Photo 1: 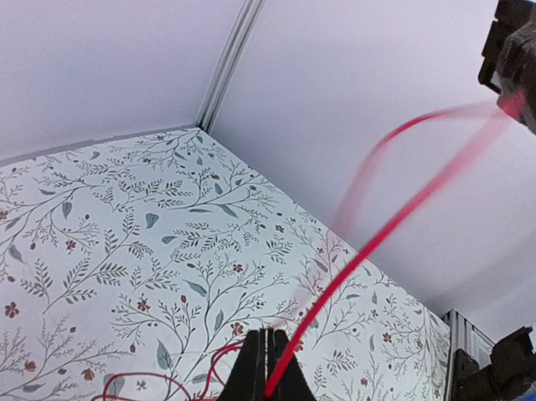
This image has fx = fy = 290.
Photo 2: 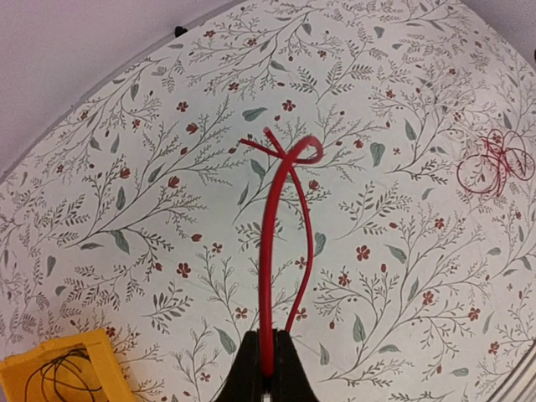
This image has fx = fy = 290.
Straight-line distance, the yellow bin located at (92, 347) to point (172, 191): 207 millimetres.
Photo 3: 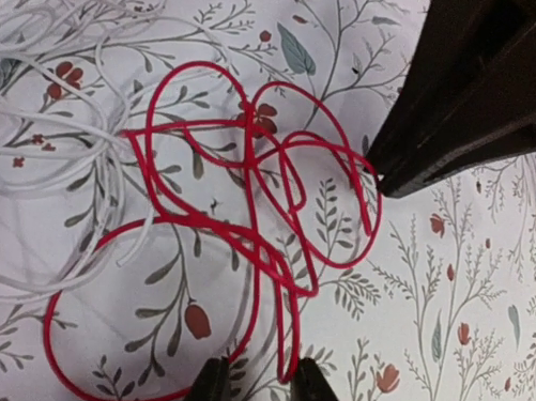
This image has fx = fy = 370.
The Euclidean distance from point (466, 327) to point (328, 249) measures 91 millimetres.
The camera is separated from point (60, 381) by 81 millimetres.
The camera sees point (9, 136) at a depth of 95 millimetres.
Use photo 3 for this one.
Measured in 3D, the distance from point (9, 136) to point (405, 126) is 129 millimetres.
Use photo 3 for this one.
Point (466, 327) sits 157 millimetres from the camera.
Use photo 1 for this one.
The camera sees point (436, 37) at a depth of 383 millimetres.
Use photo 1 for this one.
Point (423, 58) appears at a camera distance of 408 millimetres.
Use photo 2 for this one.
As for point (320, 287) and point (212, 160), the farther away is point (212, 160).
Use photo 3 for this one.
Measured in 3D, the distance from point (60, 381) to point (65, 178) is 61 millimetres.
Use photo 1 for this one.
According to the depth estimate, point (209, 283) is 329 millimetres from the camera.
